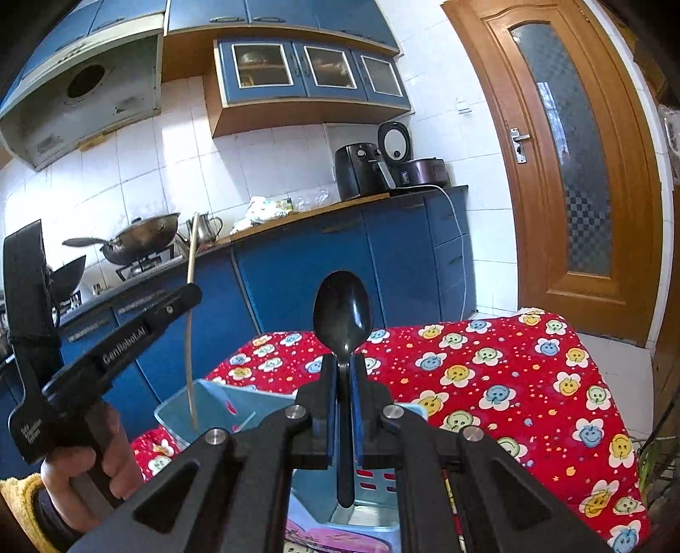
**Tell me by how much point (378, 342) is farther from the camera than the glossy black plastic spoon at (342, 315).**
Roughly 25.7 cm

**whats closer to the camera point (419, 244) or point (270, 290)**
Point (270, 290)

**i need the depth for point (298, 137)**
Roughly 120.4 cm

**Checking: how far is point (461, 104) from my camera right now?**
Roughly 100.6 cm

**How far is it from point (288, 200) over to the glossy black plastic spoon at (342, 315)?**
Roughly 120.4 cm

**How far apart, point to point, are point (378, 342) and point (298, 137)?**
Roughly 126.2 cm

